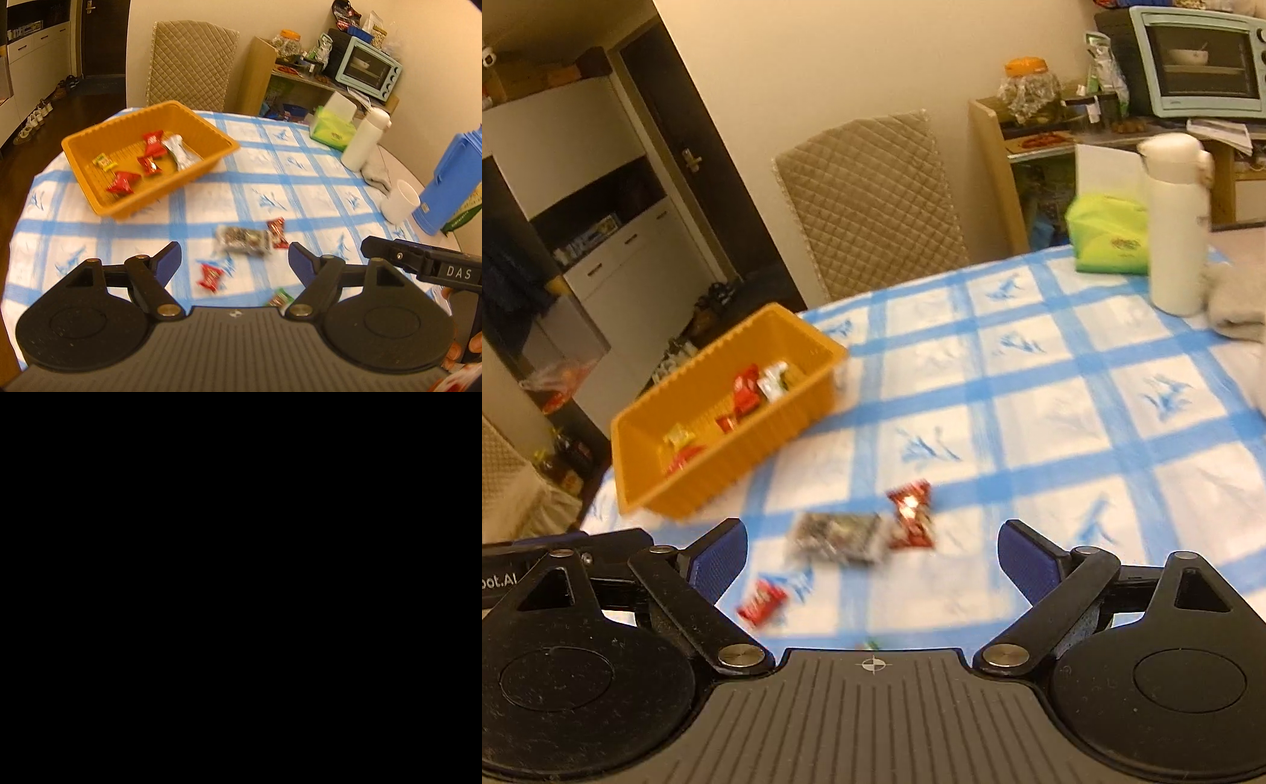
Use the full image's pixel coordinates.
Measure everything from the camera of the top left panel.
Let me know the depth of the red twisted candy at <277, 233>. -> Around 354mm.
